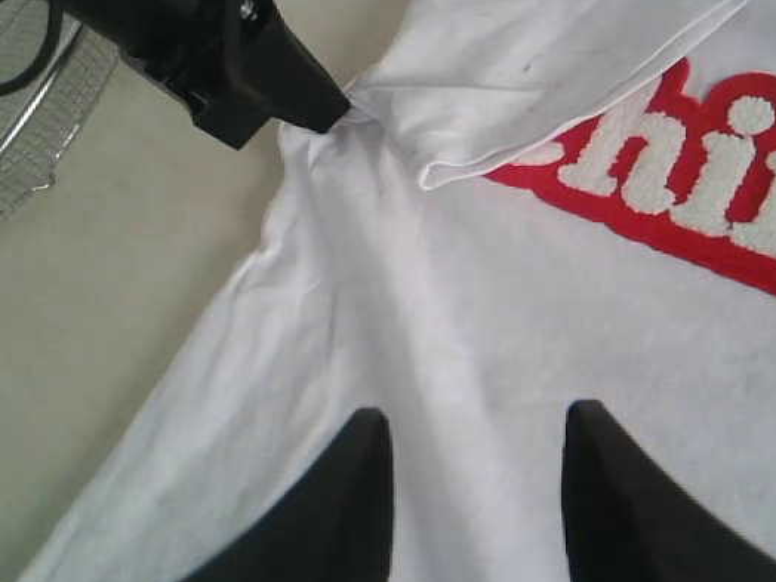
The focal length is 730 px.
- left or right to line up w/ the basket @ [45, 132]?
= left
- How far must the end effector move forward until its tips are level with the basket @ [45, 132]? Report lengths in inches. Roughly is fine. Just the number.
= 13
